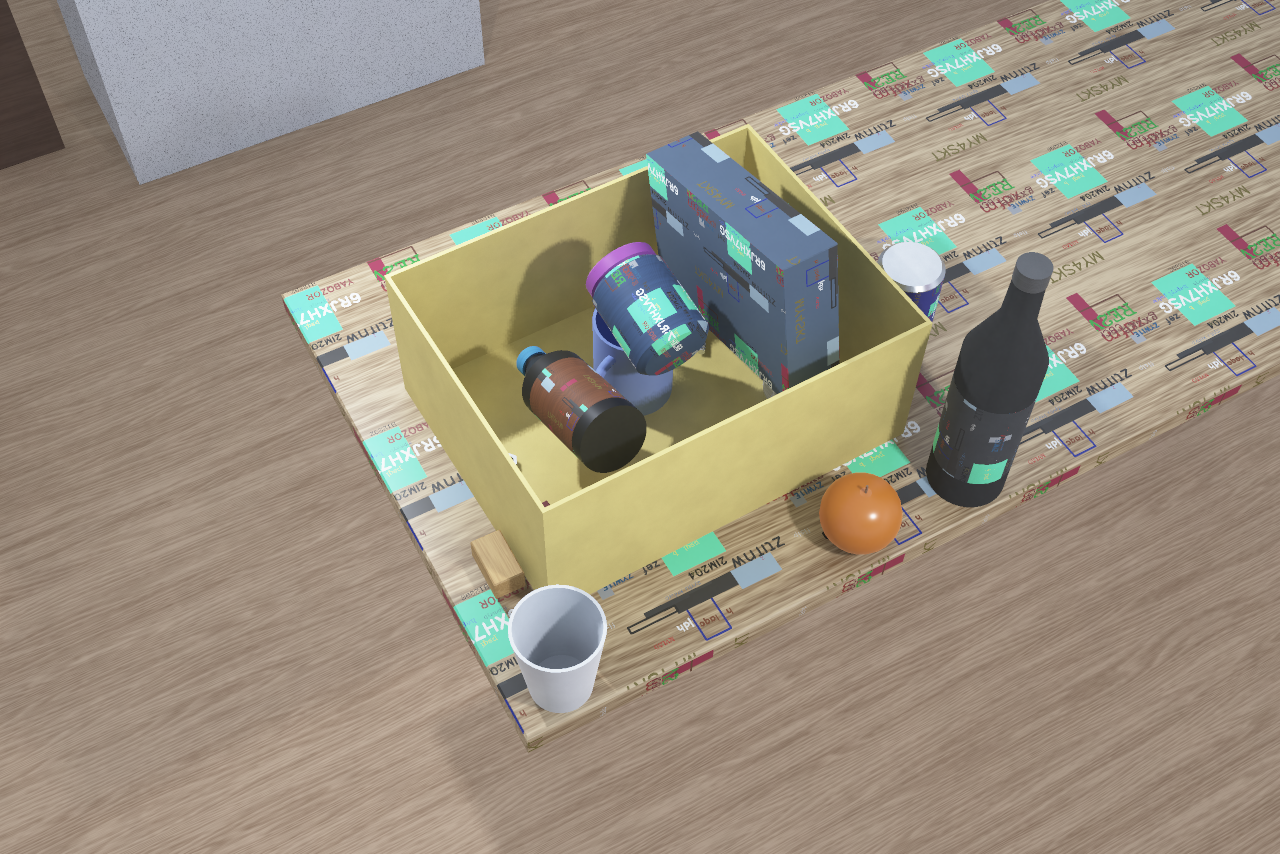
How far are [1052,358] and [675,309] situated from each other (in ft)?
1.456

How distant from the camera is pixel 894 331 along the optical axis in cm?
141.9

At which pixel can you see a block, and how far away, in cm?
(498, 564), 137.3 cm

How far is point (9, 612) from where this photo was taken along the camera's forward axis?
236.5 cm

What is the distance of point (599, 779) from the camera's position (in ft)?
7.271

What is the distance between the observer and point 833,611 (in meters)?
2.387

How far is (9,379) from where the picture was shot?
2.635 metres

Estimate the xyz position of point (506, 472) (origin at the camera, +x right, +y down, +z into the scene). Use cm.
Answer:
(-11.4, 3.9, 128.6)

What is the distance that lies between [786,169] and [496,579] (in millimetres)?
486

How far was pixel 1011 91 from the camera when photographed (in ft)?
5.887

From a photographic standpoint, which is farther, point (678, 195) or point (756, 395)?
point (756, 395)

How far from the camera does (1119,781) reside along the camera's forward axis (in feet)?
7.302

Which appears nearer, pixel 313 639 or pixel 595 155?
pixel 313 639

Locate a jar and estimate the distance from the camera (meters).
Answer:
[646, 309], 1.351 meters

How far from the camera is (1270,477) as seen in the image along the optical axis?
100.37 inches

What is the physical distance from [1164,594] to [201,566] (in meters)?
1.539

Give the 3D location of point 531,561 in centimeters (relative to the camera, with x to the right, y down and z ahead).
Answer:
(-9.7, 12.0, 134.6)

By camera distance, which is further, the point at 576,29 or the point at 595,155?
the point at 576,29

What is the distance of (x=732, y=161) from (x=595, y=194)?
0.141 m
